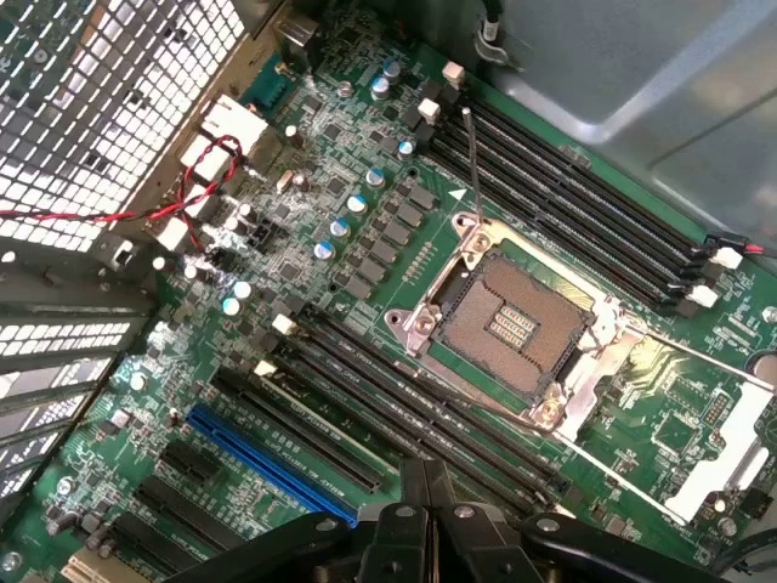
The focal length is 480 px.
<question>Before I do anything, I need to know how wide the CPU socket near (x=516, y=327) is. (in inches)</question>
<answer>3.4</answer>
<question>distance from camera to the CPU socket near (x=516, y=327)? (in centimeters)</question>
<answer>22.5</answer>
